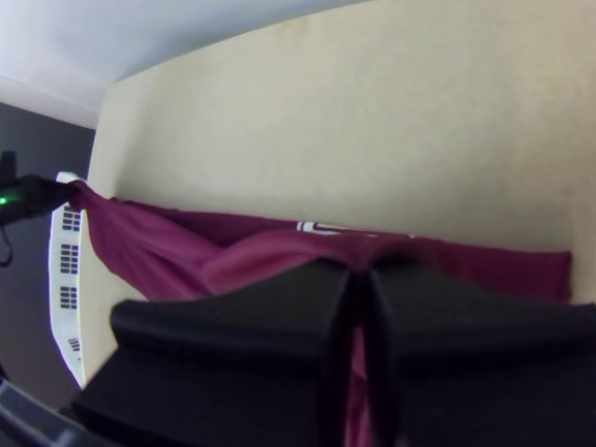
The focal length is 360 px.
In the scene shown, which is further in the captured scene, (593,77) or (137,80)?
(137,80)

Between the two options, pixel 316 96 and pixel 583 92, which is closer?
pixel 583 92

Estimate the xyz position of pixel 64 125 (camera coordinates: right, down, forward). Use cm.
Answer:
(-113.7, -39.2, 137.8)

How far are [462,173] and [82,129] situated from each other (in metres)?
1.75

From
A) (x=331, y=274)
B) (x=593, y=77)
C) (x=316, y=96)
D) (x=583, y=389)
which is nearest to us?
(x=583, y=389)

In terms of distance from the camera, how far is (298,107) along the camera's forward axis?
0.28 meters

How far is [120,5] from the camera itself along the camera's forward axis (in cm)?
35.8

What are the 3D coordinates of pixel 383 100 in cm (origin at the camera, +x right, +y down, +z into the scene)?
(5.9, -8.5, 23.1)

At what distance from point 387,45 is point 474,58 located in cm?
6.9

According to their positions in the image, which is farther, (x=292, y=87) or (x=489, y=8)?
(x=292, y=87)

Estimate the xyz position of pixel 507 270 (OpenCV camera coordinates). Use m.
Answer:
(0.104, 0.028, 0.157)

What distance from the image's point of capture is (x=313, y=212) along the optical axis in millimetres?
266

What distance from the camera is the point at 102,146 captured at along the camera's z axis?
0.64 metres

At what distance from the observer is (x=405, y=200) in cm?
21.8

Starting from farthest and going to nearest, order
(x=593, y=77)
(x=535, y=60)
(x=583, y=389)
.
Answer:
1. (x=535, y=60)
2. (x=593, y=77)
3. (x=583, y=389)

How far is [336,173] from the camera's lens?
255mm

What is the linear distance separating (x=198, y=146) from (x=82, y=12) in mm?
293

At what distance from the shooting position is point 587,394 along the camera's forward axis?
0.03 meters

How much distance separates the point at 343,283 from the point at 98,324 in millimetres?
701

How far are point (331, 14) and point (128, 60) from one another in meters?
0.44

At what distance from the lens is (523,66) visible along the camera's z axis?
0.545 feet

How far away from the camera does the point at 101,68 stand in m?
0.58

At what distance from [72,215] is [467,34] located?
1202mm
